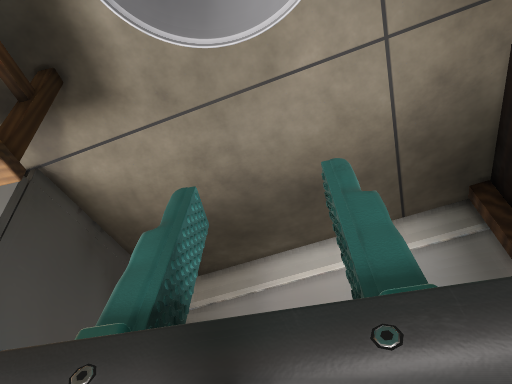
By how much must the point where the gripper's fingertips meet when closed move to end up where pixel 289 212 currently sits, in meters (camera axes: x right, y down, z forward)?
(0.087, 0.054, 0.831)

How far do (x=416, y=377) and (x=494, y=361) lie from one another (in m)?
0.010

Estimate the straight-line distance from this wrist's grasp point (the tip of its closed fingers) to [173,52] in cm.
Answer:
57.8

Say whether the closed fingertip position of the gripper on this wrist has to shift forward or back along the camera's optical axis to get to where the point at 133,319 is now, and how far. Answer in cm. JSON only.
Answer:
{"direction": "back", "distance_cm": 6.3}

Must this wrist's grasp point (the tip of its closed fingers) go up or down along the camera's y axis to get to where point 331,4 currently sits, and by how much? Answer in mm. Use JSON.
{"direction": "up", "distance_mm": 317}

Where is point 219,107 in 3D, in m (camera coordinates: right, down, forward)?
(-0.073, -0.170, 0.740)

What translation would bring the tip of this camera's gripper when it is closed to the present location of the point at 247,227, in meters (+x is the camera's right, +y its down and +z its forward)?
(-0.026, 0.096, 0.858)

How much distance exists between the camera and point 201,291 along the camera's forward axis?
3.650 feet

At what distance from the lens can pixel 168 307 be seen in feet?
0.336

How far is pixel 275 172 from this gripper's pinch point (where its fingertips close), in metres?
0.728

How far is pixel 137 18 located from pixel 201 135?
42.4 centimetres

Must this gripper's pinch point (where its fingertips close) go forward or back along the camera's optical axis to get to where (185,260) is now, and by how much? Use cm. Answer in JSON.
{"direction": "back", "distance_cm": 3.2}

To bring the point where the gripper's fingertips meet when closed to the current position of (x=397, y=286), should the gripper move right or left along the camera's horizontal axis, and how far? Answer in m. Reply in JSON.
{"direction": "right", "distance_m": 0.028}

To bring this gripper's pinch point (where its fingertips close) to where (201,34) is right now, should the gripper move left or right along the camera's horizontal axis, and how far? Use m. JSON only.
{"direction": "left", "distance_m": 0.060}

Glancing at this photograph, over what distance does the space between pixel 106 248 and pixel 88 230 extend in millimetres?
74

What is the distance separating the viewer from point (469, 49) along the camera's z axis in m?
0.703

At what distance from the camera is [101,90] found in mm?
690

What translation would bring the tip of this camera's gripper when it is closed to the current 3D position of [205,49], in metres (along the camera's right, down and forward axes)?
(-0.092, -0.254, 0.502)

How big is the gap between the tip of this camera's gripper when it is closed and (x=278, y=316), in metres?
0.091

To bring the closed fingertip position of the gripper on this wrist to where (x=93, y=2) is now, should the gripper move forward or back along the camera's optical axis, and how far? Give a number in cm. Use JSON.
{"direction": "forward", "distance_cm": 43.2}
